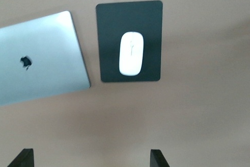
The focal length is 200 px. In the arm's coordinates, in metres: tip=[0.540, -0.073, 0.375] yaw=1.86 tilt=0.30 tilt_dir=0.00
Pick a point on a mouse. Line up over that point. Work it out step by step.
Mouse: pixel (131, 53)
Where the gripper would land: (113, 49)
Error right in the picture ≈ 0.047 m
Error up in the picture ≈ -0.010 m
Picture right, in the arm's axes = (cos(yaw), sin(yaw)) = (cos(1.86), sin(1.86)) = (-0.285, 0.958)
Picture up, in the arm's axes = (-sin(yaw), cos(yaw)) = (-0.958, -0.285)
Move = error right * picture right + error up * picture up = 0.047 * (-0.285, 0.958) + (-0.010) * (-0.958, -0.285) = (-0.004, 0.048) m
New position = tip + move = (0.540, -0.073) + (-0.004, 0.048) = (0.536, -0.025) m
Length of the move = sqrt((-0.004)^2 + 0.048^2) = 0.048 m
Lined up before moving (within 0.02 m)? 0.048 >= 0.02, so no
